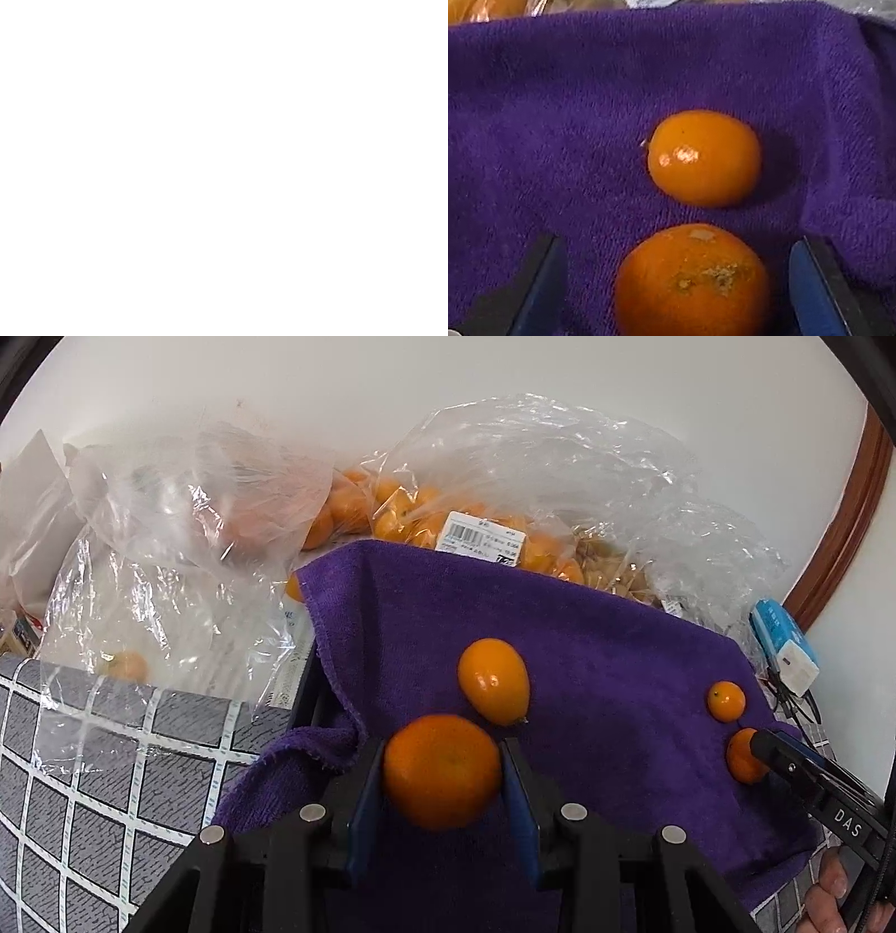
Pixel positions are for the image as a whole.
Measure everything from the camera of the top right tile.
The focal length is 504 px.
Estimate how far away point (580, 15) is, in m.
0.200
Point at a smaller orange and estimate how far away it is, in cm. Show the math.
Location: (705, 158)
Opposite edges: (646, 149), (760, 169)
Span in pixels = √((760 - 646)² + (169 - 149)²) = 116 px
Real span ≈ 3.6 cm
Distance = focal length × real span / span in pixels = 504 × 3.6 / 116 = 15.6 cm
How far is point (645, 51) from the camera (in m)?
0.196
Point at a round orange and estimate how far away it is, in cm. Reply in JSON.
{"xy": [691, 299], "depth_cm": 11.6}
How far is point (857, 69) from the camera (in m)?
0.159
